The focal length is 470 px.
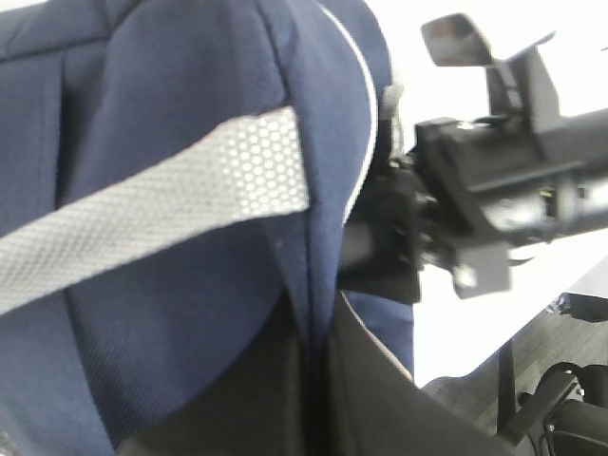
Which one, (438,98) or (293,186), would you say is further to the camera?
(438,98)

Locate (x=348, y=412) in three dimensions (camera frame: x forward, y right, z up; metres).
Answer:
(0.065, 0.006, -0.028)

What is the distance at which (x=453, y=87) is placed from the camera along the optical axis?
1.493ft

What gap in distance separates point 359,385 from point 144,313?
72 mm

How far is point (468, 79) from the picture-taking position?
0.466 m

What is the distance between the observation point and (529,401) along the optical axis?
524 mm

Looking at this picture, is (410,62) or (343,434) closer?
(343,434)

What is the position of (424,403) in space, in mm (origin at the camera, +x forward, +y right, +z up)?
(69, 18, -28)

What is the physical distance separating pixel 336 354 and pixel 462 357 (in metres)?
0.436

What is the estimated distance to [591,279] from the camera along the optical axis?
779 millimetres

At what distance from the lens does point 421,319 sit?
17.41 inches

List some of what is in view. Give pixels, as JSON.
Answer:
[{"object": "grey webbing handle", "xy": [161, 213]}]

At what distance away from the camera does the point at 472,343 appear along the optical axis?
48.3cm

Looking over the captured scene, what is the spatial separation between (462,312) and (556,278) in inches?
6.60

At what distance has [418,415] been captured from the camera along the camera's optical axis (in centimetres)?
6.5

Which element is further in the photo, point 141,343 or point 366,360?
point 141,343

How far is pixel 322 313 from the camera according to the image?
0.320ft
